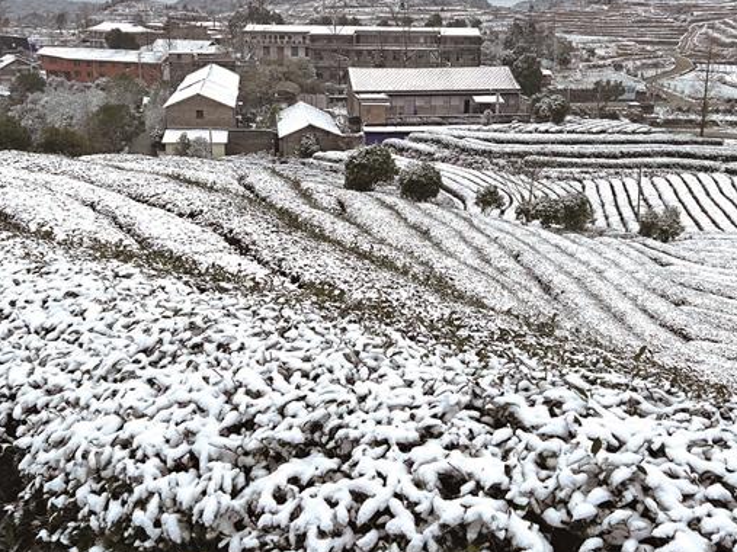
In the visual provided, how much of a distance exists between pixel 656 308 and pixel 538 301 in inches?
184

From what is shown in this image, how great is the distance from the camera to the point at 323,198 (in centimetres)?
2826

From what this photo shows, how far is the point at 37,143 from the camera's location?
48.2 m

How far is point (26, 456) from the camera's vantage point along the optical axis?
5974 millimetres

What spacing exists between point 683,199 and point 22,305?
43.8 m

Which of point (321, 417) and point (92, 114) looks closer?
point (321, 417)

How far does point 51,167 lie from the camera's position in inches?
1047

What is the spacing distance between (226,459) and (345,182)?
3248 cm

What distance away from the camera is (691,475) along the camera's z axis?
4523 mm

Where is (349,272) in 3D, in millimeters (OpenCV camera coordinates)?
(-376, -88, 13946)

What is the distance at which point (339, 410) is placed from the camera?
5365 millimetres

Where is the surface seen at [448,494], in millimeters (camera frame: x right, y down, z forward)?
(522, 1416, 4651)

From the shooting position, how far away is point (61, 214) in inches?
631

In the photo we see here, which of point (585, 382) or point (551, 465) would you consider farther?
point (585, 382)

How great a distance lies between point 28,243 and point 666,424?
9.68 metres

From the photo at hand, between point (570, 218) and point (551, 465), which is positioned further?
point (570, 218)

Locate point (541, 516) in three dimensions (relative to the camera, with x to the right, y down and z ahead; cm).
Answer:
(107, 147, 441)

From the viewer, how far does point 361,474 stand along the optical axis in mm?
4834

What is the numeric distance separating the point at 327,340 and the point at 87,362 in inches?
88.3

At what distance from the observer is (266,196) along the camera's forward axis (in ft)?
84.7

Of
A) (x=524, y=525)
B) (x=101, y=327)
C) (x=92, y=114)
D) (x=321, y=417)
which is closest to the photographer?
(x=524, y=525)

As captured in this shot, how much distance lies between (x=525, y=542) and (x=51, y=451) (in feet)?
13.0

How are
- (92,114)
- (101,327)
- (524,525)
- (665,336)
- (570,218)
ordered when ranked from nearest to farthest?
1. (524,525)
2. (101,327)
3. (665,336)
4. (570,218)
5. (92,114)
